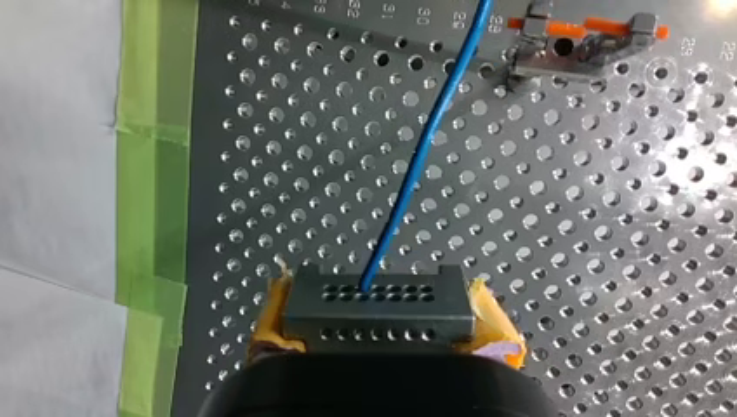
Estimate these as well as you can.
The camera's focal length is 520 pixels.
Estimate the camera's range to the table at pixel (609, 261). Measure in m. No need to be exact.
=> About 0.30 metres.
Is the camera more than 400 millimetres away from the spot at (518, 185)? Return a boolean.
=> False
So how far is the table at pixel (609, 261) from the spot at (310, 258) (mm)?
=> About 179 millimetres.
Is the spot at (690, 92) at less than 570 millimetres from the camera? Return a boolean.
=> True
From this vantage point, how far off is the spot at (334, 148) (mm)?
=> About 317 millimetres.
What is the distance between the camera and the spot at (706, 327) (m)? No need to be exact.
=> About 0.30 metres.
